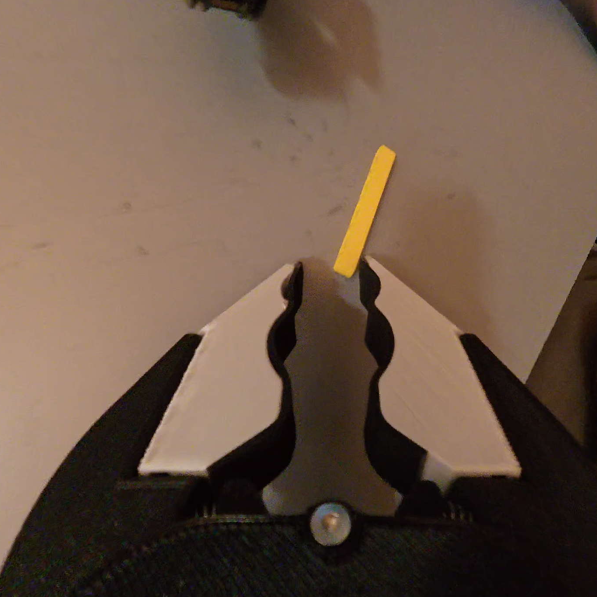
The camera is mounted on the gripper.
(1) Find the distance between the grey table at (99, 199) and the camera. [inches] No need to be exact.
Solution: 6
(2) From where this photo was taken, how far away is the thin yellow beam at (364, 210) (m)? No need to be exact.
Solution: 0.17
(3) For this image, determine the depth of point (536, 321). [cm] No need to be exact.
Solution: 19
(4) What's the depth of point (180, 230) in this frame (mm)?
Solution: 147
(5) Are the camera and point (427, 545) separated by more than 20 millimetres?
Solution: yes
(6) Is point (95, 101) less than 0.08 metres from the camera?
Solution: no
